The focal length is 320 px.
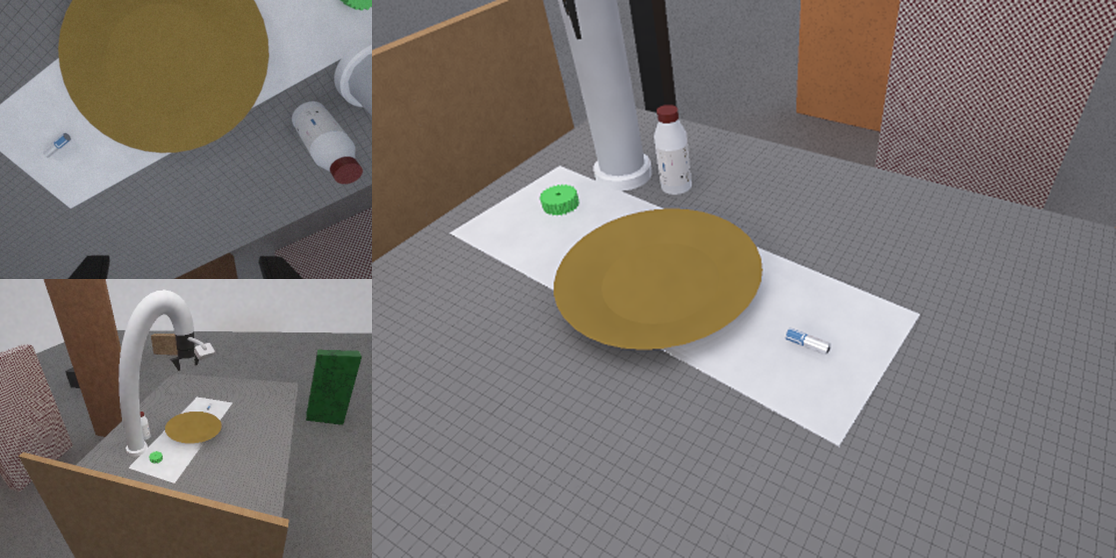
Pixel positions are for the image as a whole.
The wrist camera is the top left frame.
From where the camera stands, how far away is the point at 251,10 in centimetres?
36.7

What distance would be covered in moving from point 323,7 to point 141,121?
0.267m

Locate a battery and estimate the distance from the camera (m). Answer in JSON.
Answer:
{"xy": [57, 145], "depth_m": 0.471}

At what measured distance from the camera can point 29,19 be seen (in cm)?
38.2

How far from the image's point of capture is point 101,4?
1.190 feet

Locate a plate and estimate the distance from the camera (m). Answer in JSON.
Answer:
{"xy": [163, 53], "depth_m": 0.408}

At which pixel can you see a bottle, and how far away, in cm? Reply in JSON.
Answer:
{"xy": [326, 141], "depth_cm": 38.9}

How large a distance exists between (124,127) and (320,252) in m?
1.593

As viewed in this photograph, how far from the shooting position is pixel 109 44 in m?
0.398

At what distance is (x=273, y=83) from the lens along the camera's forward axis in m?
0.442

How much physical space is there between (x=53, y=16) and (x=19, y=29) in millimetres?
48

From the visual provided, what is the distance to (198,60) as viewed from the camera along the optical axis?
0.415m

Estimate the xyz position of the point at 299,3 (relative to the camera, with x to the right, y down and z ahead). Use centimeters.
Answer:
(13.2, -15.9, 38.5)

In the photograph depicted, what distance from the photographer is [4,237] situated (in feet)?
1.997

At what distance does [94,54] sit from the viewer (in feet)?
1.315

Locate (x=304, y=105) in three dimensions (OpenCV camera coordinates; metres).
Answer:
(0.164, -0.047, 0.459)

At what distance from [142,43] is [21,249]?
19.73 inches
